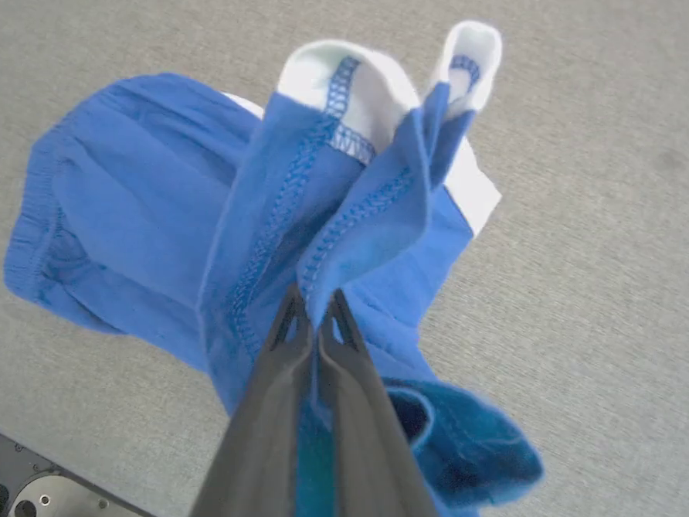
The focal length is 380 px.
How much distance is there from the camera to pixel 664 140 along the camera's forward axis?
22.8cm

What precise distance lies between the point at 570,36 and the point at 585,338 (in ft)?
0.555

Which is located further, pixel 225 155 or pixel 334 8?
pixel 334 8

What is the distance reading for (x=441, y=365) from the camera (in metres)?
0.200

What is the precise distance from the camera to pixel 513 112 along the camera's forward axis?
21.6 centimetres

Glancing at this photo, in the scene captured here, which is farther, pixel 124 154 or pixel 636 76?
pixel 636 76

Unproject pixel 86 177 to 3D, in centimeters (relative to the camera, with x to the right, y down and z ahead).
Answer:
(-10.7, -3.4, 14.7)

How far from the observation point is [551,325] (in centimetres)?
20.7

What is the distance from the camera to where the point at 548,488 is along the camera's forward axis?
203 millimetres

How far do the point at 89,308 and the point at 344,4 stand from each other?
0.687ft

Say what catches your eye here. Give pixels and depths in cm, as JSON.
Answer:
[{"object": "waistband", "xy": [28, 234], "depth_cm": 16.2}, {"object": "garment", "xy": [128, 196], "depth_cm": 15.1}, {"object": "bench", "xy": [616, 211], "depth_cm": 21.8}]

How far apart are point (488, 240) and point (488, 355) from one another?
0.058 metres

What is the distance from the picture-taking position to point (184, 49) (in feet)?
0.646

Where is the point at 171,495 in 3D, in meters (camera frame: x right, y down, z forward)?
(-0.090, 0.124, 0.189)

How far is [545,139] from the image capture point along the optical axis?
0.217 meters

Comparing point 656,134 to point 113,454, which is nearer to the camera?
point 113,454

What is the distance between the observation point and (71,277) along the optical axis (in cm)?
16.8
